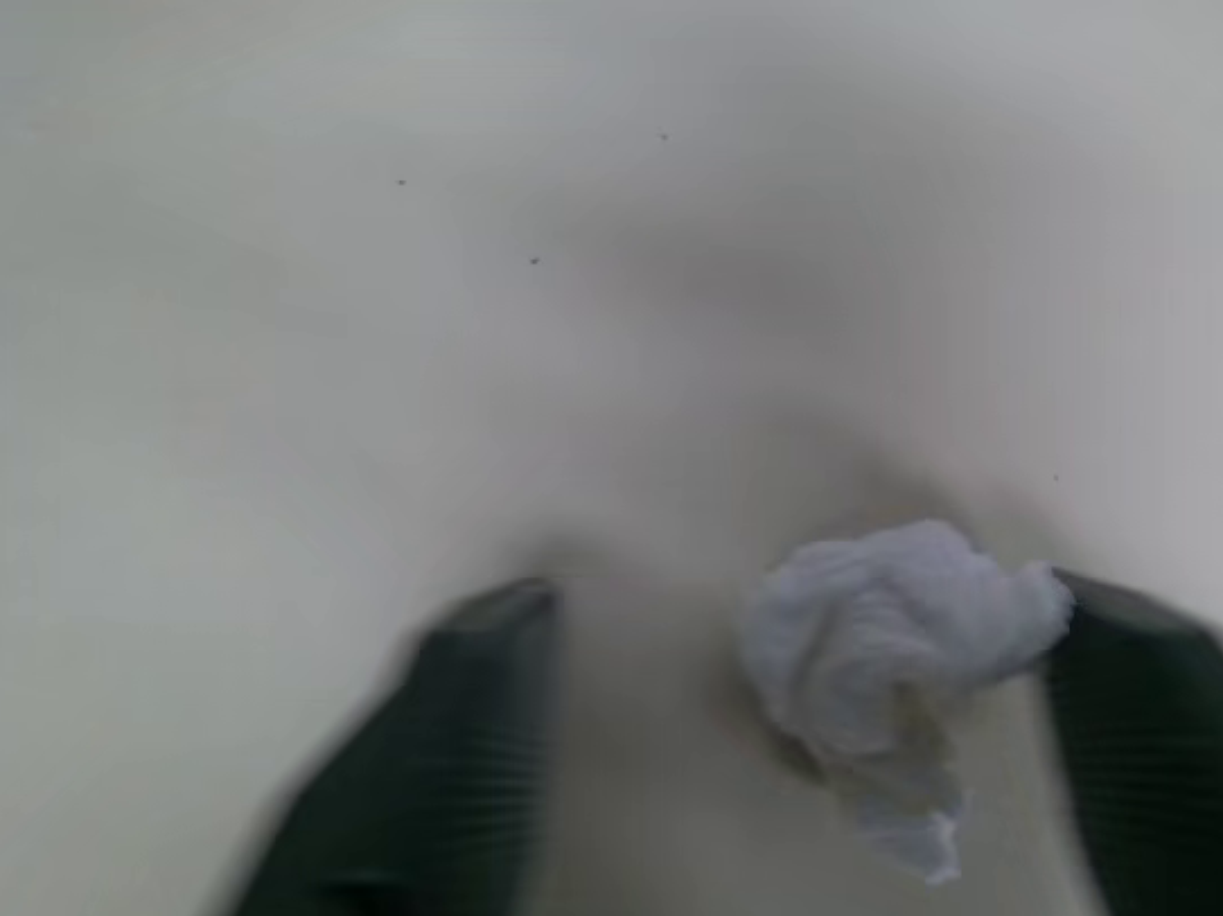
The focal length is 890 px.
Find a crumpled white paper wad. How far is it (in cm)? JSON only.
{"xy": [887, 641], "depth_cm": 9.0}
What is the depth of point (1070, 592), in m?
0.09
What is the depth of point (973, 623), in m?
0.09
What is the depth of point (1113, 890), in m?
0.08
